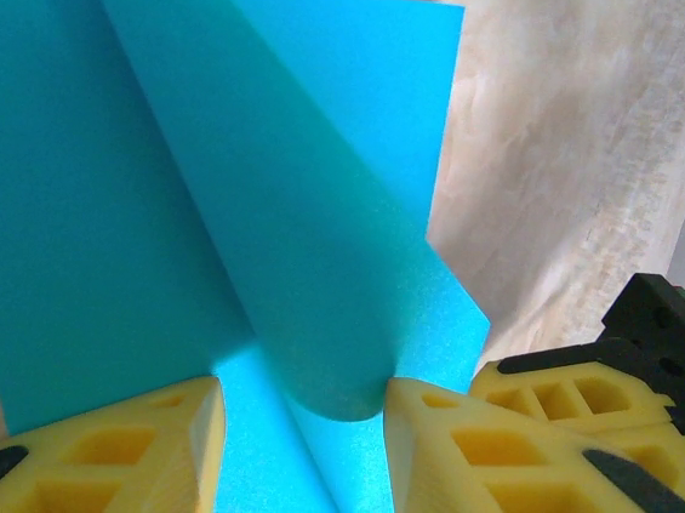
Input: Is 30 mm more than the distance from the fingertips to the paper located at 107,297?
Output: No
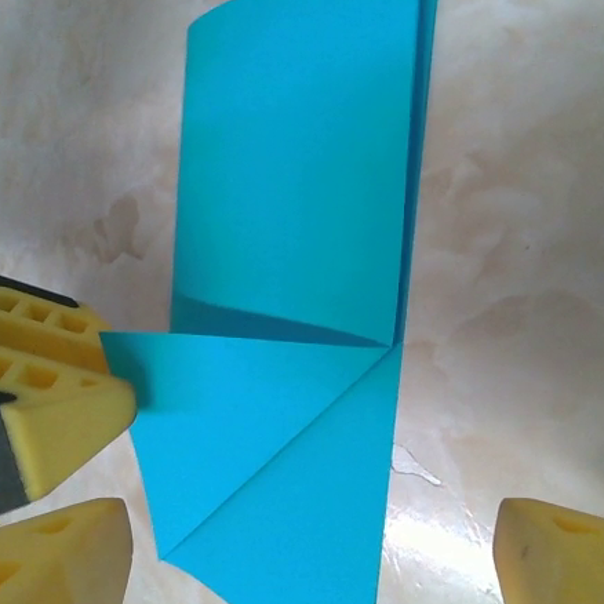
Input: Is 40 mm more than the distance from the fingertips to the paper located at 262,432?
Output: No
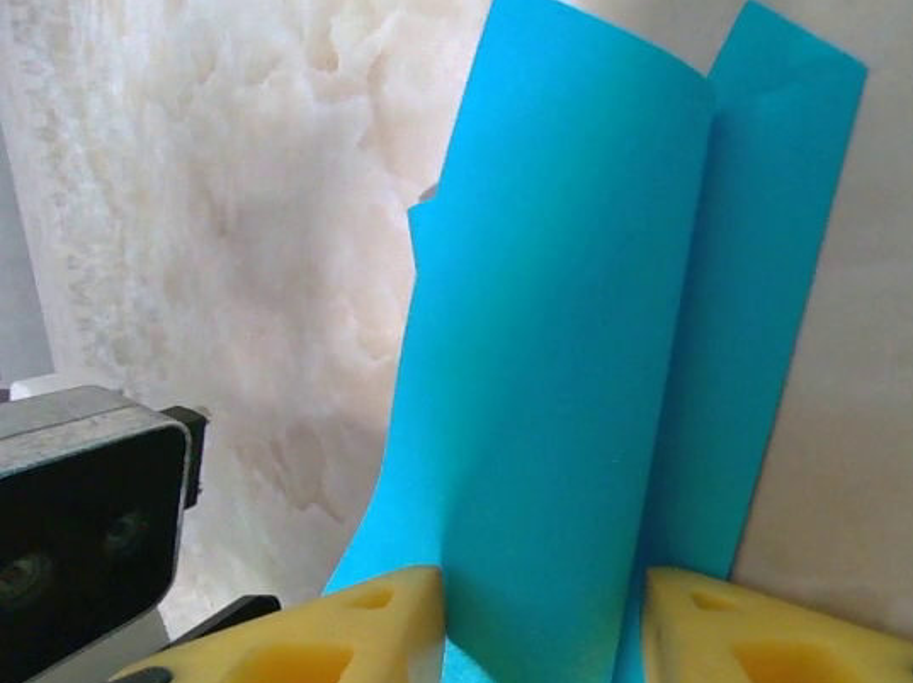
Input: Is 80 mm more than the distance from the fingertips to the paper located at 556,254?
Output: Yes
